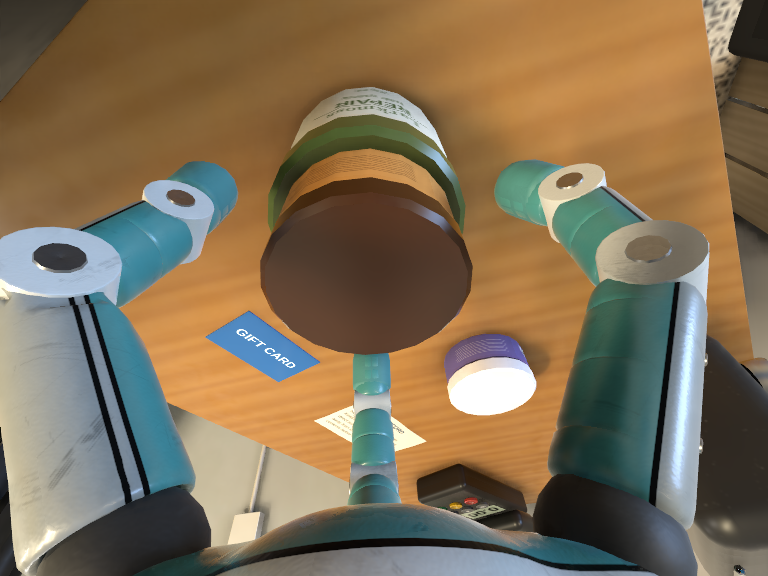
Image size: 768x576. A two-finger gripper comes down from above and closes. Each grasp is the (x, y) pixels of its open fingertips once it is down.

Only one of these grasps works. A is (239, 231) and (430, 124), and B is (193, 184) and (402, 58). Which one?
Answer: A

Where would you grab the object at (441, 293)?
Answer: [[253, 230], [478, 233]]

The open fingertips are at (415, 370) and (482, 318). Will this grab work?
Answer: No

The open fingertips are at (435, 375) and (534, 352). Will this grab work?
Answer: Yes

